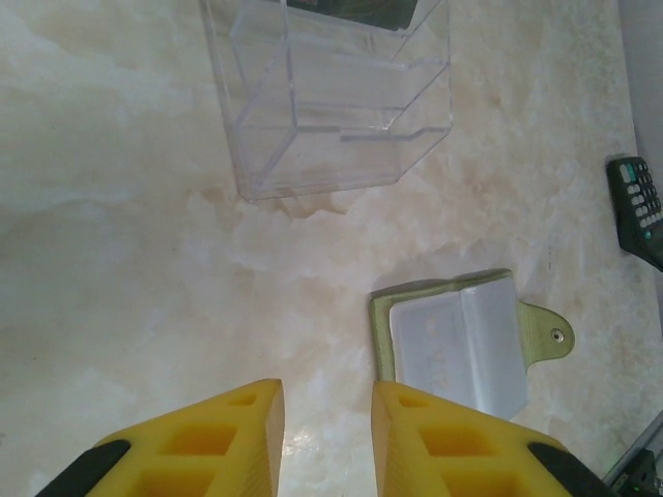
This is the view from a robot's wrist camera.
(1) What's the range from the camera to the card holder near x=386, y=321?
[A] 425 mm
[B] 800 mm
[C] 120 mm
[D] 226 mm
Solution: D
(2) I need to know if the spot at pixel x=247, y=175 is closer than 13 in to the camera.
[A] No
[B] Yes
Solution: B
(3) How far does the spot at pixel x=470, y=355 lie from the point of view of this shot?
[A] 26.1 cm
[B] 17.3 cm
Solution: A
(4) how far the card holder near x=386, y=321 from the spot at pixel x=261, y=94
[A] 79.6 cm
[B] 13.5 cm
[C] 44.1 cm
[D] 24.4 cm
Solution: B
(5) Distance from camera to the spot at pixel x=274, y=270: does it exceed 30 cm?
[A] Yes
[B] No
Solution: B
